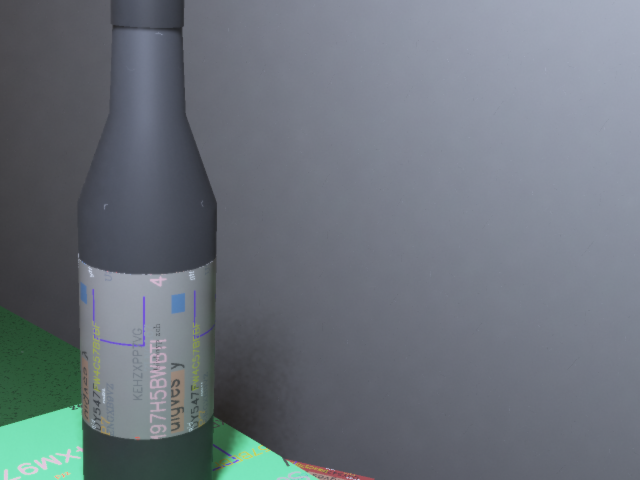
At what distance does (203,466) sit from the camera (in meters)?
0.457

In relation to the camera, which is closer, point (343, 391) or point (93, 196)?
point (93, 196)

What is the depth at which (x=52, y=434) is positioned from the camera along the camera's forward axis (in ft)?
1.705

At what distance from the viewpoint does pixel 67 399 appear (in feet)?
2.458

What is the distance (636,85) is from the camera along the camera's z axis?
1.719 ft

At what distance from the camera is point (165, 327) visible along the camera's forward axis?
42.3 cm

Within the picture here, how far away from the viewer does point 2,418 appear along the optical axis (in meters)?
0.715

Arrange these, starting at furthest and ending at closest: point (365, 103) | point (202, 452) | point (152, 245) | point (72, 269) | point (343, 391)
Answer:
point (72, 269)
point (343, 391)
point (365, 103)
point (202, 452)
point (152, 245)

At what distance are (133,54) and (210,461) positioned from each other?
189 mm

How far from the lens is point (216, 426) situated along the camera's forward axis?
0.537m

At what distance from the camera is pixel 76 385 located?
0.774 m

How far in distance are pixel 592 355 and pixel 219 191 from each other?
1.099ft

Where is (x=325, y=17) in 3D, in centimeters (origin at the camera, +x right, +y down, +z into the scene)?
(0.4, -15.0, 67.5)

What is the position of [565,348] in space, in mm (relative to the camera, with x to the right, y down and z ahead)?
(142, 63, 582)

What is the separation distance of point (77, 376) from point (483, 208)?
365 mm

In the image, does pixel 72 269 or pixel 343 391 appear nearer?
pixel 343 391

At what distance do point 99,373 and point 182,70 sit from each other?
13.4cm

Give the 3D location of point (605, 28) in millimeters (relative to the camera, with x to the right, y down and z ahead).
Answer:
(151, -112, 531)

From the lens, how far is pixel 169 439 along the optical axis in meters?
0.438

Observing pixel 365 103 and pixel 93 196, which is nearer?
pixel 93 196

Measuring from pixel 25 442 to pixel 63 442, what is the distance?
0.75 inches

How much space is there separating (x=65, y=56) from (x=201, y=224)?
1.799ft

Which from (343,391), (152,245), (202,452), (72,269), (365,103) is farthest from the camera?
(72,269)
